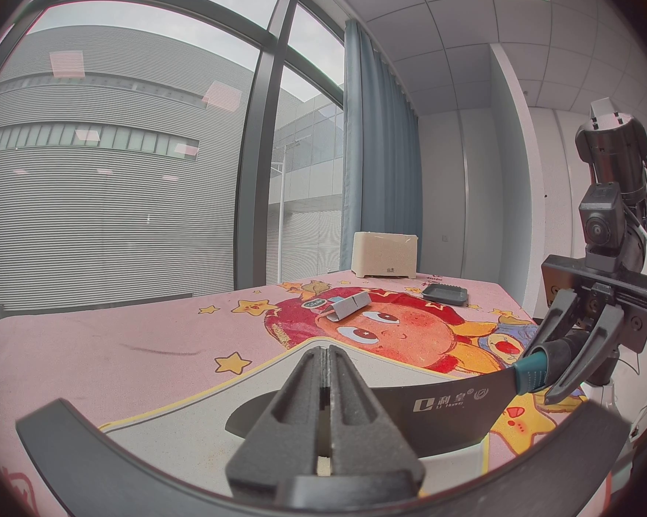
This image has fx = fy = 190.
Query: Tell me the distance between the cream toaster seen at (386, 253) and point (435, 219). (Unit: m) Round it.
Result: 2.4 meters.
Query: what is distance of the cream toaster seen at (386, 253) to the camera
(Unit: m) Round it.
Result: 0.7 meters.
Query: Point (171, 318) closer than point (435, 234)? (Y/N)
Result: Y.
Query: How far does the camera sit from point (449, 214)? (Unit: m) Round it.
Result: 2.4 meters.
Query: Determine the distance from point (449, 214) to point (414, 113). (Unit: m) Round it.
Result: 1.6 meters.
Query: From where this photo was taken, how far away is point (414, 113)? (Unit: m) Round it.
Result: 2.3 meters.
Query: What is the Euclidean distance between point (319, 276) and point (177, 334)? (Unit: m) Round it.
Result: 0.5 meters.
